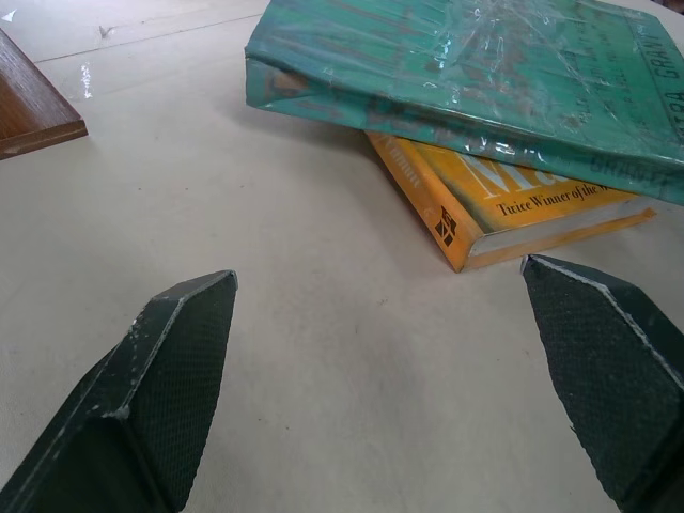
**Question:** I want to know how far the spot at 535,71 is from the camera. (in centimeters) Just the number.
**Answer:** 22.7

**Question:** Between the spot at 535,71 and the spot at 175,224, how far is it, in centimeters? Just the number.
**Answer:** 20.3

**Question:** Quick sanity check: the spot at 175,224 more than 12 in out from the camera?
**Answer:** No.

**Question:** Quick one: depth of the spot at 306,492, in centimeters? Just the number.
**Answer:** 12.3

